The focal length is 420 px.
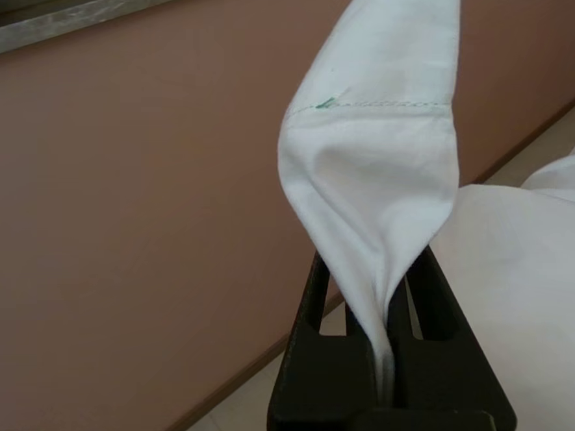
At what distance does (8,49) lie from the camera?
0.782 meters

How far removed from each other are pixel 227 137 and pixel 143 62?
246 millimetres

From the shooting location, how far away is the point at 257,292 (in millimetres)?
1232

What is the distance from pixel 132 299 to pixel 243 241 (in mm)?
308

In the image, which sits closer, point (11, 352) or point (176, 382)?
point (11, 352)

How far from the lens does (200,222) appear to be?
3.558 ft

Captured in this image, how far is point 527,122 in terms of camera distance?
1874 millimetres

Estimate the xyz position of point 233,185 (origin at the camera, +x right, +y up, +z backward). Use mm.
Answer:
(-137, 76, -1110)

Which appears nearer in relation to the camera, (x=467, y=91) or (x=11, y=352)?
(x=11, y=352)

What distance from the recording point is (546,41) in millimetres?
1789

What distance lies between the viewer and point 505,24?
160.6 cm

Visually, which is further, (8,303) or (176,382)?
(176,382)

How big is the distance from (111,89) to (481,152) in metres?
1.444

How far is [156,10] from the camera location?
911mm

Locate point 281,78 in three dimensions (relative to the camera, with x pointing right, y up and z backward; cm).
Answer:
(-1.5, 35.3, -110.4)

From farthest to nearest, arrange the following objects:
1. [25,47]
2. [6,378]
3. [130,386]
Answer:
1. [130,386]
2. [6,378]
3. [25,47]

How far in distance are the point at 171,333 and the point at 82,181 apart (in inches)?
17.31

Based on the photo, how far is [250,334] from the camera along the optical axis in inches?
49.47

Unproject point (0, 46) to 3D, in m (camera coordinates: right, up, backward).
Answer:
(-0.486, 0.288, -0.776)

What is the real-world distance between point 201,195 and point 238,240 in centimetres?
16.8

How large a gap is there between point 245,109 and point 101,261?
19.15 inches

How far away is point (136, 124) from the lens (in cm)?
94.7

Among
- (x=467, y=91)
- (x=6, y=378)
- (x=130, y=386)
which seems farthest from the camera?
(x=467, y=91)
